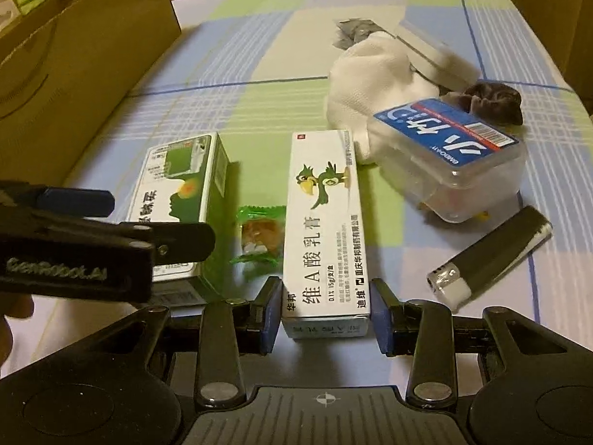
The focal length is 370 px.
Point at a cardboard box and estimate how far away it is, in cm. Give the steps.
Position in the image: (324, 258)
Edges: (285, 234), (363, 234)
Size in pixels = 363 - 285 = 78 px
True size ≈ 3.4 cm
Depth = focal length × true size / size in pixels = 370 × 3.4 / 78 = 16.1 cm
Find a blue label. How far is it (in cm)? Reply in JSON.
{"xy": [462, 140], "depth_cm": 17.4}
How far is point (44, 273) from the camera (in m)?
0.084
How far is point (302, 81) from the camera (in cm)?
32.4
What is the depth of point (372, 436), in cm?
4.7
